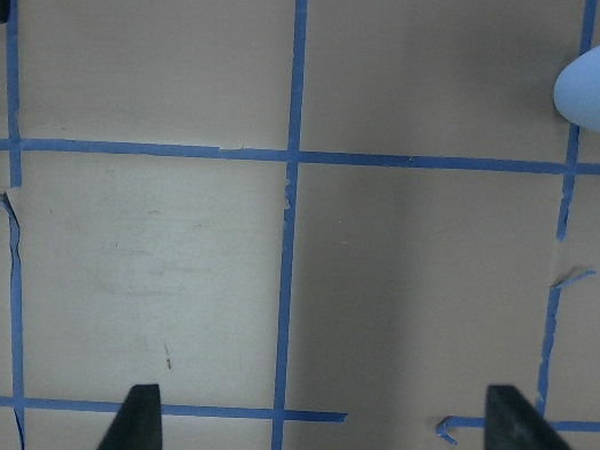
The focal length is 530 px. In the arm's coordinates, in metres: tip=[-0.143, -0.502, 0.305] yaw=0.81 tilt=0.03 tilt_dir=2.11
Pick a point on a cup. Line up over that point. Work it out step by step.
Cup: pixel (599, 85)
Where the gripper would land: (292, 240)
Error right in the image ≈ 0.214 m
Error up in the image ≈ 0.118 m
Image right, in the arm's axes = (cos(yaw), sin(yaw)) = (cos(0.81), sin(0.81)) = (0.689, 0.724)
Image up, in the arm's axes = (-sin(yaw), cos(yaw)) = (-0.724, 0.689)
Move = error right * image right + error up * image up = 0.214 * (0.689, 0.724) + 0.118 * (-0.724, 0.689) = (0.062, 0.236) m
Target = tip + move = (-0.143, -0.502) + (0.062, 0.236) = (-0.081, -0.266) m
Distance to move = sqrt(0.062^2 + 0.236^2) = 0.244 m
Lined up before moving (within 0.02 m)? 0.244 >= 0.02, so no
